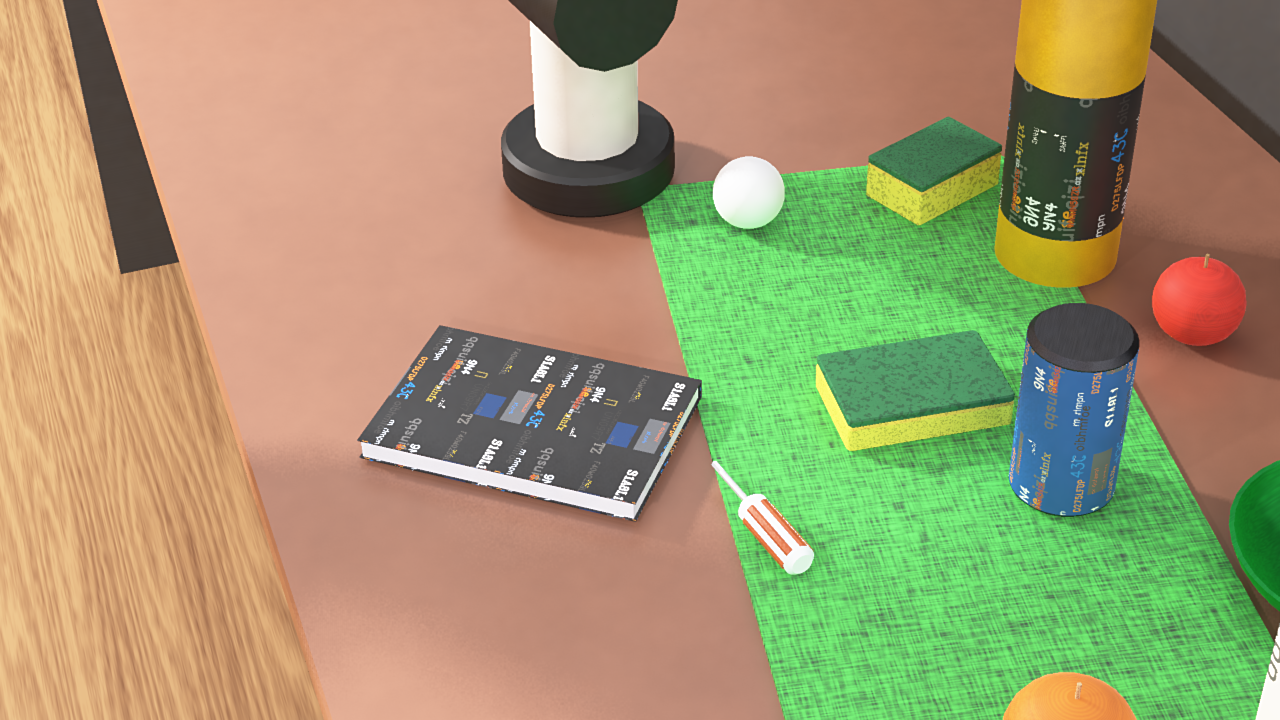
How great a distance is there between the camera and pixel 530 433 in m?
1.314

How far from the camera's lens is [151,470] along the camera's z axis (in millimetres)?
2450

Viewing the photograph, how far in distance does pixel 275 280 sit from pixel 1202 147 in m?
0.724

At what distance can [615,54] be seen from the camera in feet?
4.805

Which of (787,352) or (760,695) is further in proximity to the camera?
(787,352)

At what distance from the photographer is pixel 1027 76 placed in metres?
1.377

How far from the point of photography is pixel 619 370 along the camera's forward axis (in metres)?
1.364

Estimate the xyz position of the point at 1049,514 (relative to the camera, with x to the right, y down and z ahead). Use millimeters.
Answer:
(253, 96, 1266)

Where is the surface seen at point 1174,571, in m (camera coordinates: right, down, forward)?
(0.320, 0.127, 1.227)

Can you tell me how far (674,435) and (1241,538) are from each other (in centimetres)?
35.7

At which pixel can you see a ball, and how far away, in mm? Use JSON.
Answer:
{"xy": [748, 192], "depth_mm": 1484}

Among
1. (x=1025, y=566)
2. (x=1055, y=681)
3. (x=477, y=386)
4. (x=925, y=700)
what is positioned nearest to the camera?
(x=1055, y=681)

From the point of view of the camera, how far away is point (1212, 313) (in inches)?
53.84

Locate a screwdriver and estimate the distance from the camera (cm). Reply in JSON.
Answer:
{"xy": [771, 529], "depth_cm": 123.2}

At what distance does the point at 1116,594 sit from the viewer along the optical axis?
1212mm

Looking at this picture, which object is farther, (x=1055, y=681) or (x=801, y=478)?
(x=801, y=478)

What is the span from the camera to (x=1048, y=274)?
1.451 m

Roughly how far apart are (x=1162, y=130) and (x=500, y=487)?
2.156ft

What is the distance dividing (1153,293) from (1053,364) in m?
0.238
